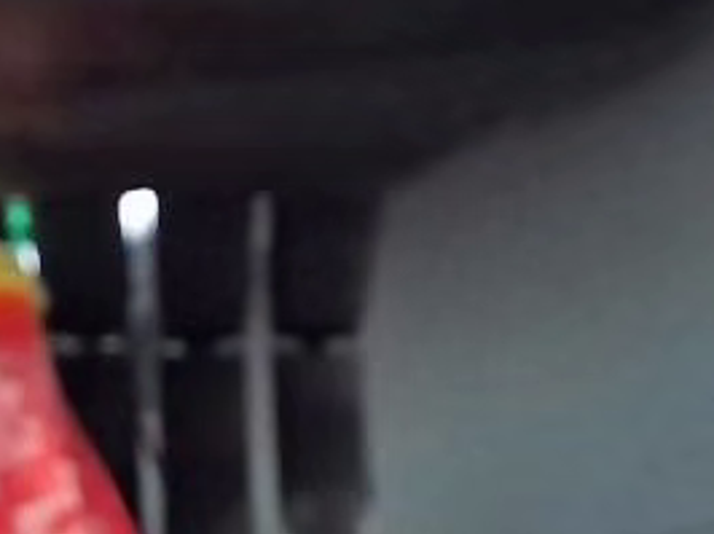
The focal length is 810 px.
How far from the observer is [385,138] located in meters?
0.072

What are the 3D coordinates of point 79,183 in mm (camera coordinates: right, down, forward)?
(-25, -8, 71)

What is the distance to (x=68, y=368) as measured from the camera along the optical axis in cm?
9.9

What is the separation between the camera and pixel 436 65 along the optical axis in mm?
64

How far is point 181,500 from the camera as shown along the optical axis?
10.7cm

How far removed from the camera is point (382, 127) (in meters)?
0.070

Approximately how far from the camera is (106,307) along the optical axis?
0.101m

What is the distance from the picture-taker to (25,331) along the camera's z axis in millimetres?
84

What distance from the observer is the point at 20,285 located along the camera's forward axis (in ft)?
0.281

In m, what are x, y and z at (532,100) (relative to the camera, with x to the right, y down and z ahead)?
(0.014, -0.013, 0.072)

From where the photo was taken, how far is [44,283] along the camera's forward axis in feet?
0.309

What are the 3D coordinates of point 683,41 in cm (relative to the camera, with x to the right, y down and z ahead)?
(2.4, -1.7, 6.9)
